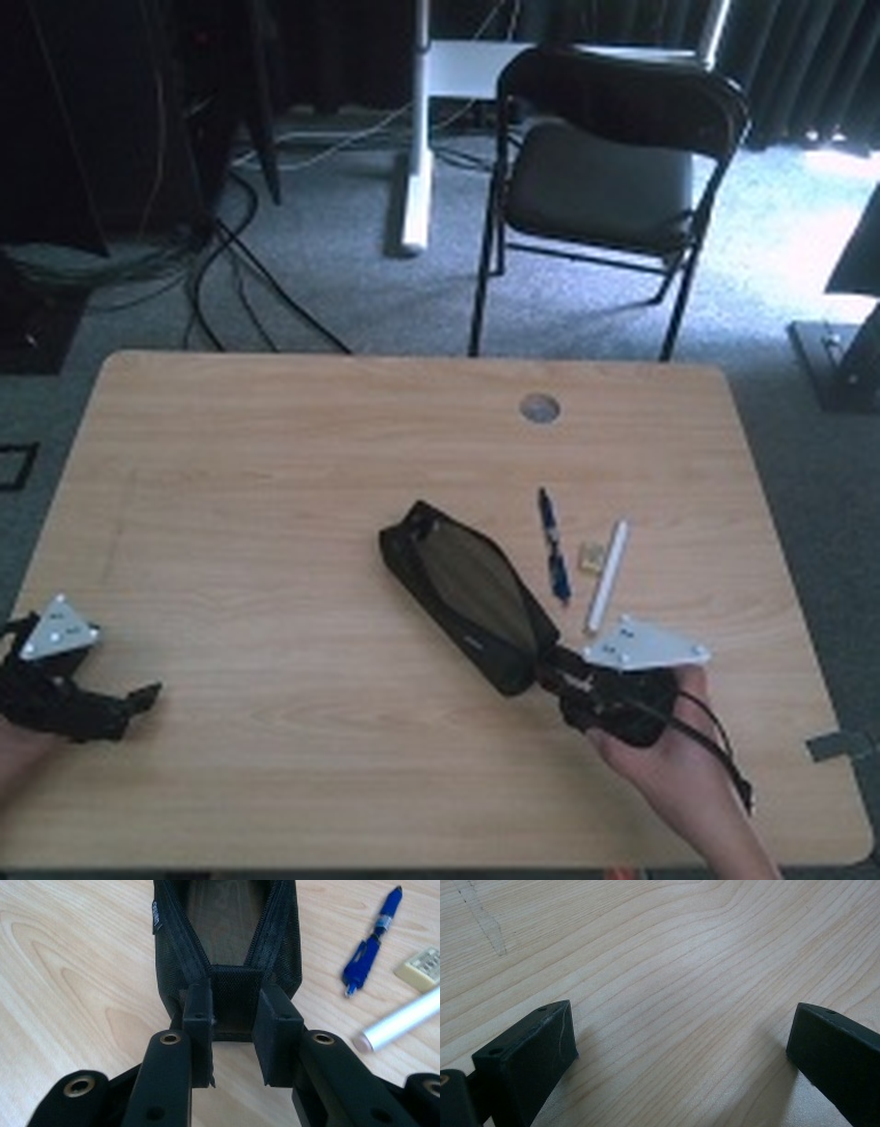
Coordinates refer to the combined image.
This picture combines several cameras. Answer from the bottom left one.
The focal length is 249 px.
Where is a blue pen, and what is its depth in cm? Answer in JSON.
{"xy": [368, 952], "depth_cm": 18.5}
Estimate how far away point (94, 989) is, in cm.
18.7
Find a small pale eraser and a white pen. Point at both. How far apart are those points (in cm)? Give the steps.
Small pale eraser: at (428, 967), depth ≈ 17.1 cm
White pen: at (412, 1016), depth ≈ 15.3 cm
Offset across the image ≈ 4.2 cm
Depth offset = 17.1 − 15.3 = 1.8 cm
Total distance = √(offset across the image² + depth offset²) = √(4.2² + 1.8²) = 4.6 cm
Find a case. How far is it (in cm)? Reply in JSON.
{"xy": [225, 921], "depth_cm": 22.4}
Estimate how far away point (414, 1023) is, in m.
0.153
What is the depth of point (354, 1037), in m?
0.158
